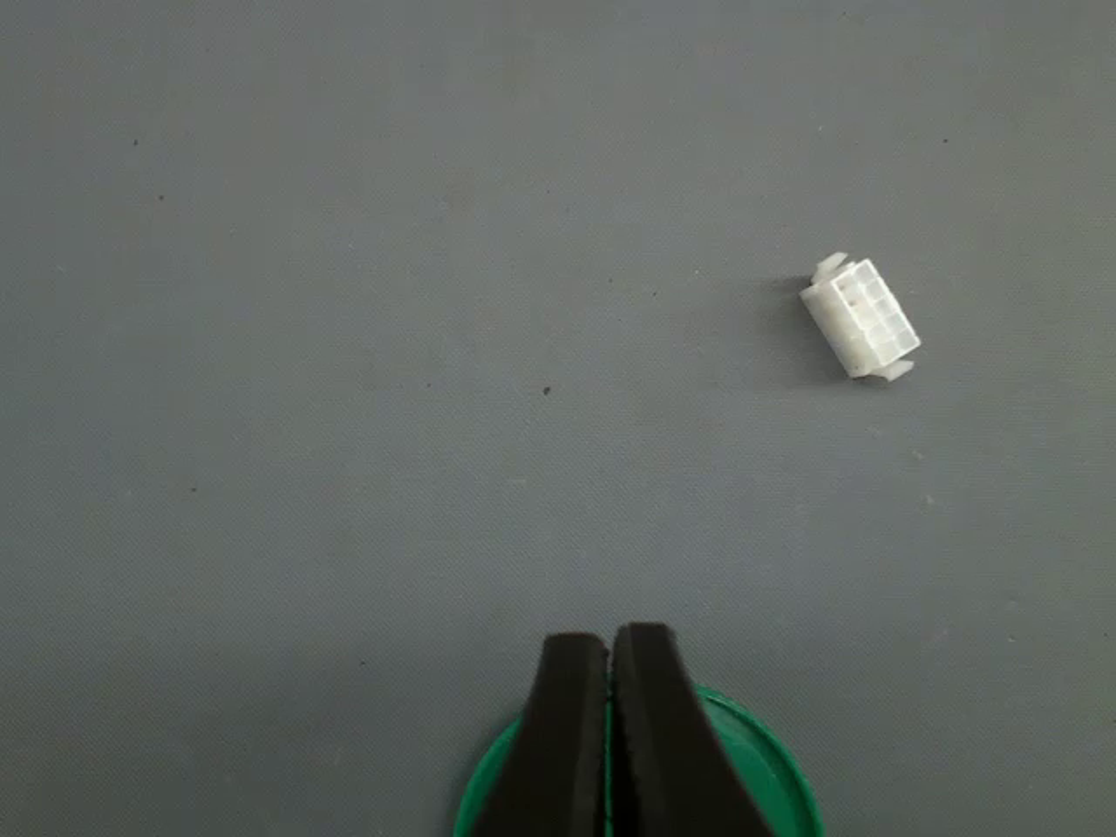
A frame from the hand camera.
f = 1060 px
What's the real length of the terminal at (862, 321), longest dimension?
A ruler laid along the terminal at (862, 321) would read about 3 centimetres.
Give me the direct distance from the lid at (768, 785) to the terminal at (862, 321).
In the real scene, the lid at (768, 785) and the terminal at (862, 321) are separated by 11 centimetres, point to point.
